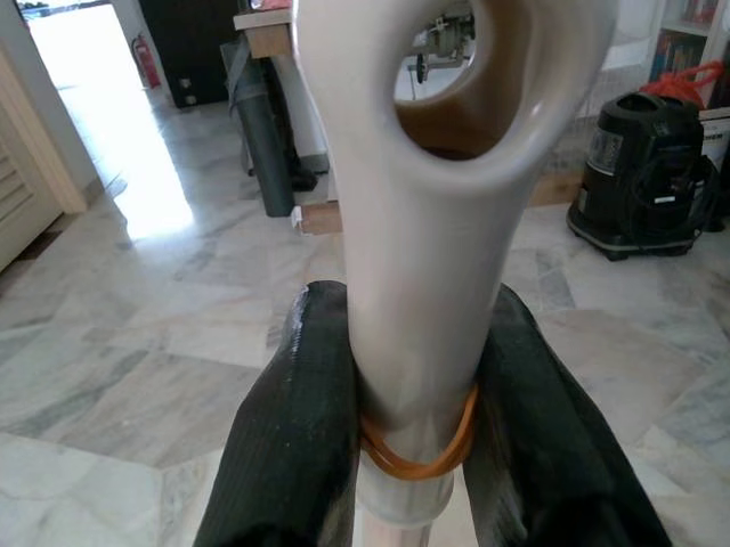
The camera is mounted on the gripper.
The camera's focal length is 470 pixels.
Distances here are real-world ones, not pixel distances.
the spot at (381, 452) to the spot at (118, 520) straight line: 1034 mm
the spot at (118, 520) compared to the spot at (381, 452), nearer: the spot at (381, 452)
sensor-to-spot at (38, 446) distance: 1035 mm
